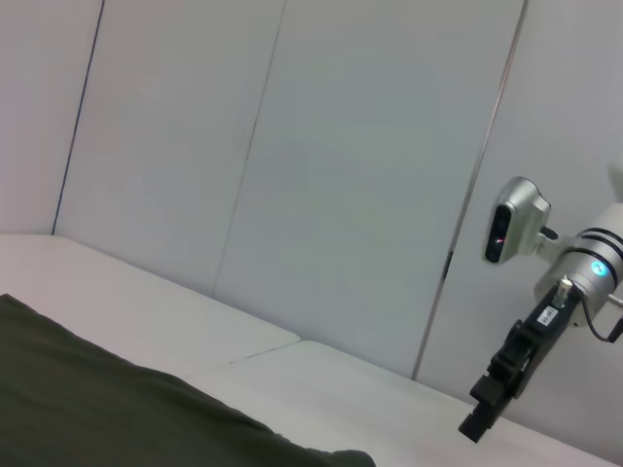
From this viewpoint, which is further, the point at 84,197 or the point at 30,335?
the point at 84,197

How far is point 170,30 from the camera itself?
1.087 m

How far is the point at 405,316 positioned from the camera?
918 millimetres

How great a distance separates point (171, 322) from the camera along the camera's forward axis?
860 mm

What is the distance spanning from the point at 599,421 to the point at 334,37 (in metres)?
0.688

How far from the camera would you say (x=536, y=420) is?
838mm

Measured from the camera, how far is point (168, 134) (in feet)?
3.584

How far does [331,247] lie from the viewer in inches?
38.12

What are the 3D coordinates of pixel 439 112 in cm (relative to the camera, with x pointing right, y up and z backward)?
(20.2, 18.9, -89.5)

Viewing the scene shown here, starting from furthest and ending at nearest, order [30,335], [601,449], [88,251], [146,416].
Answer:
[88,251] > [601,449] > [30,335] > [146,416]

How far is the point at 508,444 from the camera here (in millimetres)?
747

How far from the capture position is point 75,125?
45.96 inches

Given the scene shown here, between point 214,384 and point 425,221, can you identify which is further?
point 425,221

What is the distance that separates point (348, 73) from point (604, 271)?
51.9 cm

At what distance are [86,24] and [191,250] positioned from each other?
18.44 inches

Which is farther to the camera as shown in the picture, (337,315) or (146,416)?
(337,315)

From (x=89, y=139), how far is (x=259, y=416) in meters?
0.753

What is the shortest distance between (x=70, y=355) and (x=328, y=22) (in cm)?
64.5

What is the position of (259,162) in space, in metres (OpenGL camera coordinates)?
(-0.078, 0.129, -1.020)

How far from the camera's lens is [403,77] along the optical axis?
3.010ft

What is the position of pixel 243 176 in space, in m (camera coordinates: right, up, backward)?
(-0.106, 0.107, -1.033)

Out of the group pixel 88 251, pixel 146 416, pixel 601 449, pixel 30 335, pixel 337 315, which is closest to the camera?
pixel 146 416

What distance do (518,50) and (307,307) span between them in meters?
0.505
